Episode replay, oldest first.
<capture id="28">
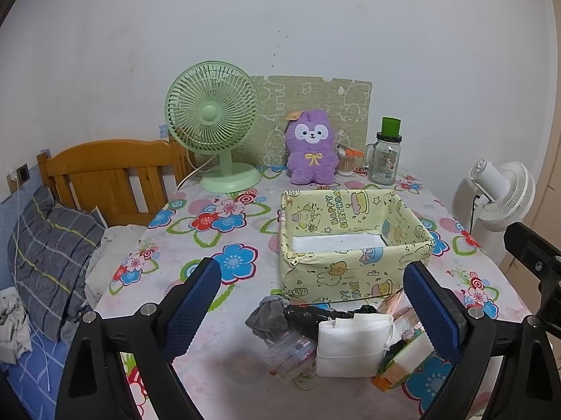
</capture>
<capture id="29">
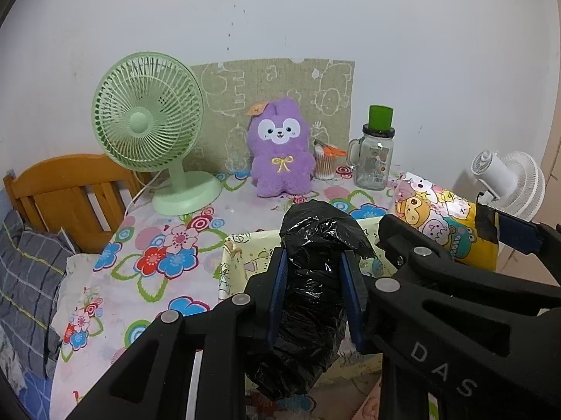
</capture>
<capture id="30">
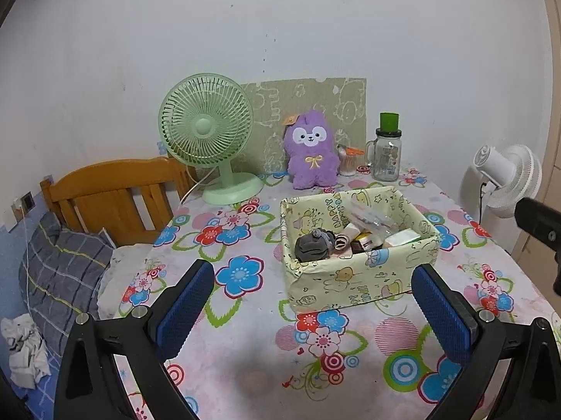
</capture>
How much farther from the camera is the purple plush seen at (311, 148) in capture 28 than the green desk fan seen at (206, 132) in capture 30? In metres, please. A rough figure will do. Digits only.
0.17
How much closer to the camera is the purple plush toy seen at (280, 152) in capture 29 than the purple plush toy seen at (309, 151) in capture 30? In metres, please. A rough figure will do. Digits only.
0.13
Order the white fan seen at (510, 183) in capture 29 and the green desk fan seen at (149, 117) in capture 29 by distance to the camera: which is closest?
green desk fan
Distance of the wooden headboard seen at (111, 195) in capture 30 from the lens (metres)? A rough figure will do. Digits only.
0.67
